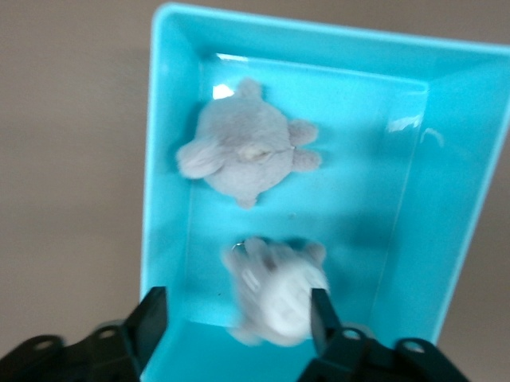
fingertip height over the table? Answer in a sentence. The tips are 17.1 centimeters up.
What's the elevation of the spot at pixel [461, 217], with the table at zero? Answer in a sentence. It's 8.5 centimeters up.
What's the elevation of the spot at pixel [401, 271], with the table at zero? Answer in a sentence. Its height is 3.0 centimeters.
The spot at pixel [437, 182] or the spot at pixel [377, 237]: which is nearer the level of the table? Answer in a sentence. It's the spot at pixel [377, 237].
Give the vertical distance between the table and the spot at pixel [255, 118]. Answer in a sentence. It's 3.8 centimeters up.
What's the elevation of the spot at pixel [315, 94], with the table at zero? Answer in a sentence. Its height is 0.0 centimeters.
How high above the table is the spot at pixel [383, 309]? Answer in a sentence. Its height is 1.8 centimeters.
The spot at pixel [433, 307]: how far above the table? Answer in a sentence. Its height is 8.6 centimeters.
